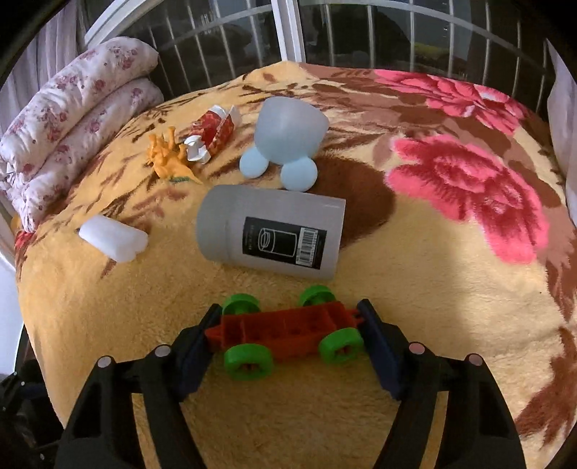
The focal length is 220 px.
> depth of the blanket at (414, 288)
Around 11.3 centimetres
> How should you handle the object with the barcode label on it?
Grip it gently around its sides and lift it straight up so it doesn't roll into the things nearby.
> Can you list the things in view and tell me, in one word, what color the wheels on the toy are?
Green
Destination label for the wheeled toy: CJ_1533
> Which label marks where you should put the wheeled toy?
CJ_1533
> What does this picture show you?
A black gripper is around a small wheeled toy on a floral blanket, with several small items scattered behind it and patterned pillows off to the left.
